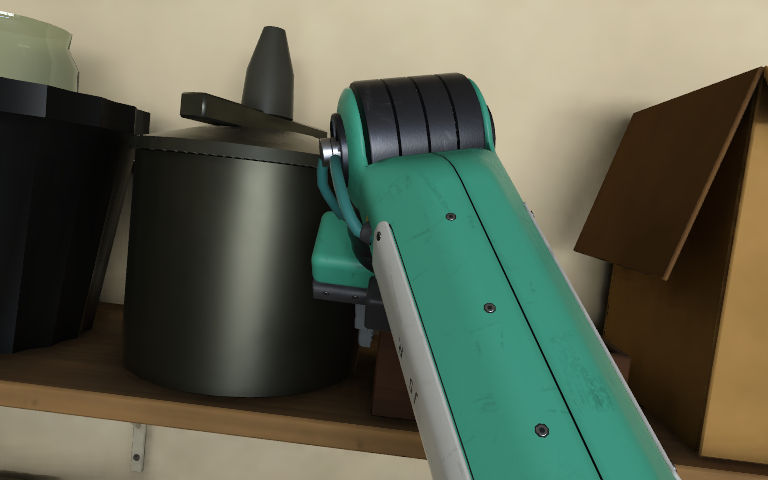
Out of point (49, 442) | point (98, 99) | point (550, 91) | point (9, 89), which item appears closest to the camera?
point (9, 89)

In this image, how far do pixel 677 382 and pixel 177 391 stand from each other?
40.6cm

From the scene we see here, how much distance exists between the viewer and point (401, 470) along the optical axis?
26.96 inches

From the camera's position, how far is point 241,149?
40.8cm

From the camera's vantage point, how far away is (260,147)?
412 millimetres

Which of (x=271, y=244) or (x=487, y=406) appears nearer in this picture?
(x=487, y=406)

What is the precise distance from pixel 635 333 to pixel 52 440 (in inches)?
27.78

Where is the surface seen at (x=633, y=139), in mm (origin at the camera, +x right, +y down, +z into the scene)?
(261, -105, 578)

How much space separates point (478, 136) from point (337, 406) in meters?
0.257

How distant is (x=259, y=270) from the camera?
423 mm

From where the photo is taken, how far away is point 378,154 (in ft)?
0.877

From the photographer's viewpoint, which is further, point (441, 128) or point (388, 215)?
point (441, 128)

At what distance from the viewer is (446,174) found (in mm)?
237

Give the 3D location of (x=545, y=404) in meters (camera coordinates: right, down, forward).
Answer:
(0.050, 0.050, 0.169)

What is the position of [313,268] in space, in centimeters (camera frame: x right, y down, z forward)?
(-4.7, 1.9, 36.9)

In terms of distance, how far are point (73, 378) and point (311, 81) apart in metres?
0.401

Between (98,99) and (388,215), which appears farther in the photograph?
(98,99)

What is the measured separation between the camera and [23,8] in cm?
65.8

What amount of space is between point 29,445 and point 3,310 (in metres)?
0.343

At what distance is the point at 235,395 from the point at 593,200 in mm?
456

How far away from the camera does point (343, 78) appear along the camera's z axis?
0.650 meters

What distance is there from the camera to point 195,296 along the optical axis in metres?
0.422

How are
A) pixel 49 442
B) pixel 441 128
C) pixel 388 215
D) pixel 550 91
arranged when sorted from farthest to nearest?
pixel 49 442 > pixel 550 91 > pixel 441 128 > pixel 388 215
